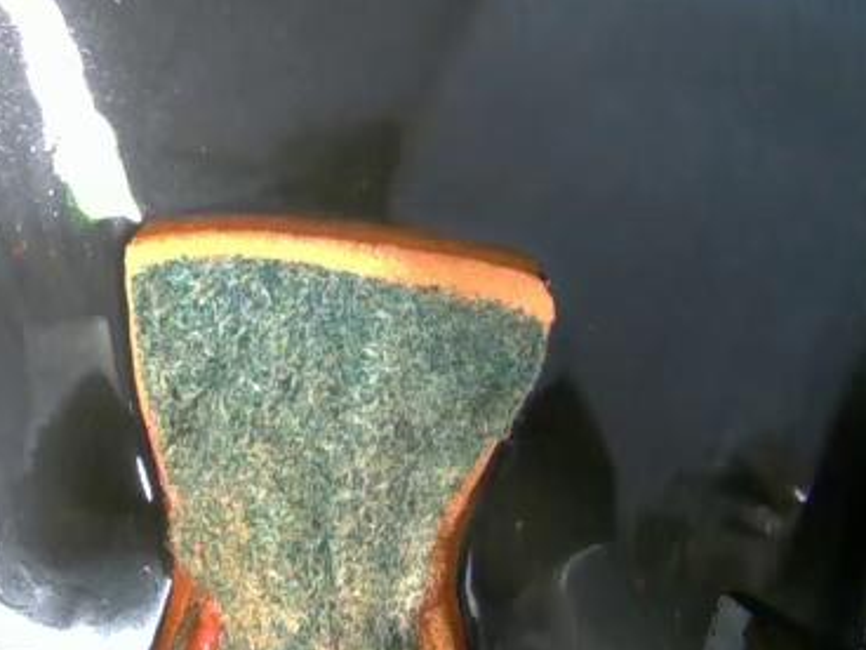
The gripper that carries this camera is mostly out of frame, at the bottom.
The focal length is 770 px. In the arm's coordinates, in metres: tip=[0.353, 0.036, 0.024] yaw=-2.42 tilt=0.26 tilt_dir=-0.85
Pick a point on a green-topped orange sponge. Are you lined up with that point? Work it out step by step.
Green-topped orange sponge: at (337, 481)
Going straight down, the gripper lands at: (320, 623)
Error right in the picture ~ 0.002 m
Error up in the picture ~ 0.019 m
Picture right, in the arm's axes = (cos(yaw), sin(yaw)) = (cos(-2.42), sin(-2.42)) = (-0.751, -0.661)
Picture up, in the arm's axes = (-sin(yaw), cos(yaw)) = (0.661, -0.751)
Move = error right * picture right + error up * picture up = 0.002 * (-0.751, -0.661) + 0.019 * (0.661, -0.751) = (0.011, -0.016) m
Goal = tip + move = (0.353, 0.036) + (0.011, -0.016) = (0.364, 0.020) m
Distance to move = sqrt(0.011**2 + (-0.016)**2) = 0.019 m
Lined up (within 0.02 m)? 0.019 < 0.02, so yes
